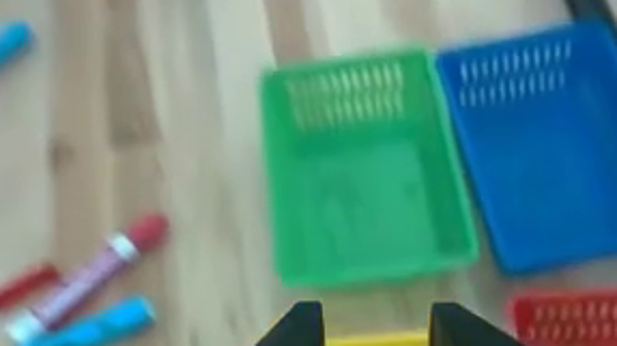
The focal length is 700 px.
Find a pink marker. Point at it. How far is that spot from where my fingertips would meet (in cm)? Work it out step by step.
Where the fingertips would meet: at (377, 324), depth ≈ 10.9 cm
Pink marker: at (41, 319), depth ≈ 43.7 cm
Ahead = object depth - fingertip depth = 43.7 - 10.9 = 32.8 cm
Right of the fingertips ≈ -17.9 cm
Down from the fingertips ≈ 5.3 cm
Total distance = sqrt(ahead^2 + right^2 + down^2) = sqrt(32.8^2 + (-17.9)^2 + 5.3^2) = 37.7 cm
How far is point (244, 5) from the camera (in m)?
0.557
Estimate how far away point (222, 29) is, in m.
0.549
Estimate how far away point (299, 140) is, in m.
0.490
